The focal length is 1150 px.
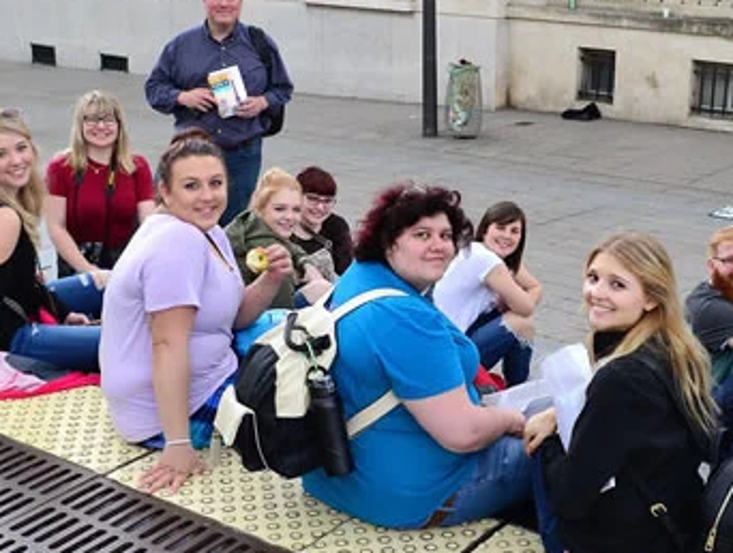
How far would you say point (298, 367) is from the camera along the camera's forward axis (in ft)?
12.4

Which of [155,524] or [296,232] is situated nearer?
[155,524]

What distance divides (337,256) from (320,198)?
19.1 inches

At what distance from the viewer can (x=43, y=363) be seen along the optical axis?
224 inches

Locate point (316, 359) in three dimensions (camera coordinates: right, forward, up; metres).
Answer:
(-0.16, 3.78, -0.27)

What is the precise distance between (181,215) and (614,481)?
2.16 metres

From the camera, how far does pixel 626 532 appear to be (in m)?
3.52

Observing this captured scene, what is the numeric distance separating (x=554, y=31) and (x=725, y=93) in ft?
8.59

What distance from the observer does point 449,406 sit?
12.3 ft

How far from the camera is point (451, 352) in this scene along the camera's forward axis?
3.72m

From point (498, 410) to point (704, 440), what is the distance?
807 mm

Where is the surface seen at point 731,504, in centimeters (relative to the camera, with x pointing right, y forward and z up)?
(109, 338, -68)

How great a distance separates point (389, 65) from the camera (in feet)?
57.5

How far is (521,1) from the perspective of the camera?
52.8 ft

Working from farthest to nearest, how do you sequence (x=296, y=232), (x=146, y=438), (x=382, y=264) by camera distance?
1. (x=296, y=232)
2. (x=146, y=438)
3. (x=382, y=264)

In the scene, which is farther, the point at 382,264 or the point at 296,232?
the point at 296,232

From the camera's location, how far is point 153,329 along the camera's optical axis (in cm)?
456

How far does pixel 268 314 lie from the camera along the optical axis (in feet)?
17.9

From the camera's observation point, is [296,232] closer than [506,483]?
No

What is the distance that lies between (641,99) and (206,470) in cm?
1169

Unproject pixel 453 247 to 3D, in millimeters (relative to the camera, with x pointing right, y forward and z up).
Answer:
(298, 3912, 99)

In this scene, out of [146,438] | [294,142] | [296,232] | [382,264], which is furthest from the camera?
[294,142]

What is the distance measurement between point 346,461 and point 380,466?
171mm
